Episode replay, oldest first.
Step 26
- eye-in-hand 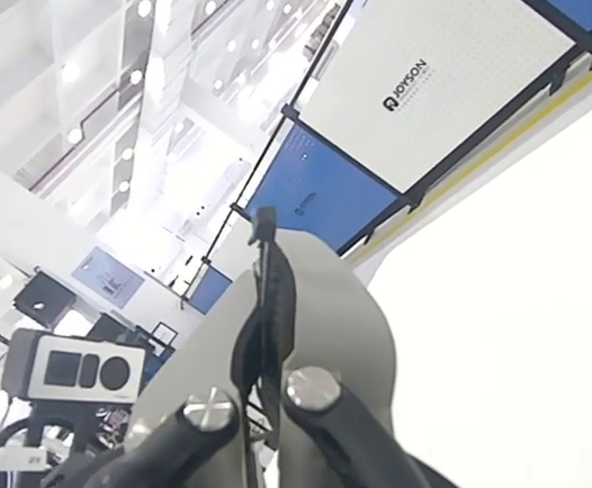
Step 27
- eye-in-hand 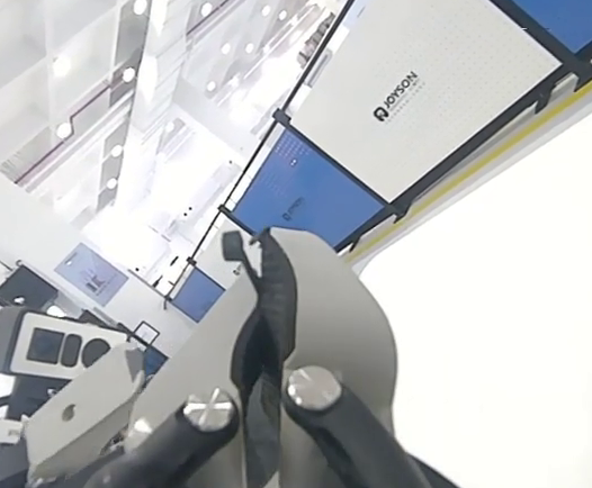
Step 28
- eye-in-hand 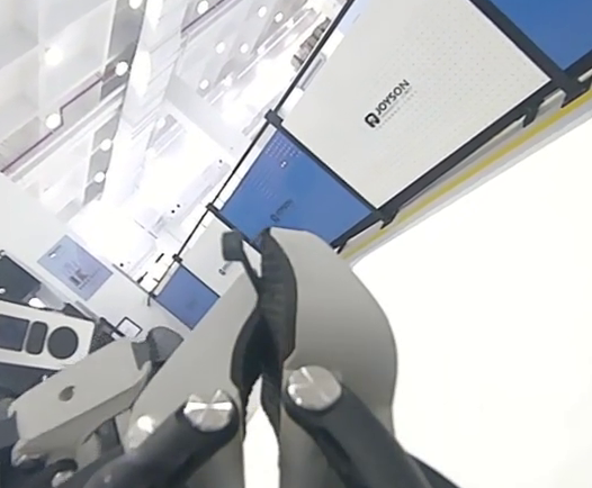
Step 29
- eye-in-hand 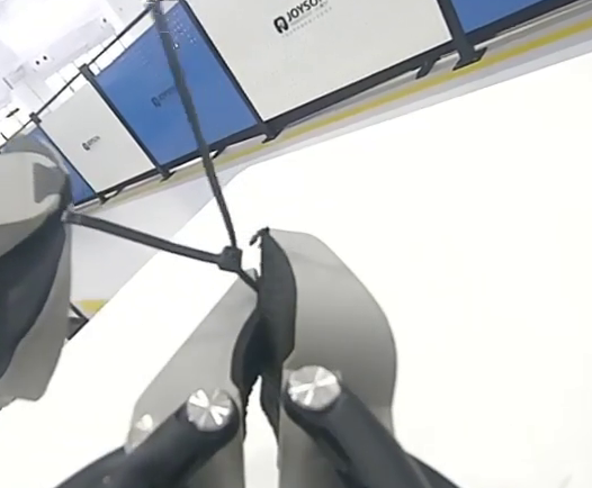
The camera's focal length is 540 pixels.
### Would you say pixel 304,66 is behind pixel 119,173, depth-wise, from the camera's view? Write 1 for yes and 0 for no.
0

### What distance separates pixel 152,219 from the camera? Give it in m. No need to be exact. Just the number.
3.3

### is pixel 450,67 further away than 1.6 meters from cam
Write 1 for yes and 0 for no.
1

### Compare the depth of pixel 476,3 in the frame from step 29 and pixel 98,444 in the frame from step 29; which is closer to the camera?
pixel 98,444 in the frame from step 29

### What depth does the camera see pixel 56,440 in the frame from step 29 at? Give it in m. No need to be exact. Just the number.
0.4

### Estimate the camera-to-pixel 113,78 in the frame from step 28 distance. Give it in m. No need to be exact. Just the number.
8.2

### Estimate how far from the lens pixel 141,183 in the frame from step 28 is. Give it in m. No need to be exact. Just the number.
7.9

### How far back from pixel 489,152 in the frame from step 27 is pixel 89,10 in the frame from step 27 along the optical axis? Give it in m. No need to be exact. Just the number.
4.5

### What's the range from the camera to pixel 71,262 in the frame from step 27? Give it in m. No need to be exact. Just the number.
5.5

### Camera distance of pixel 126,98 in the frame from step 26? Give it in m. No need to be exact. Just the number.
8.3

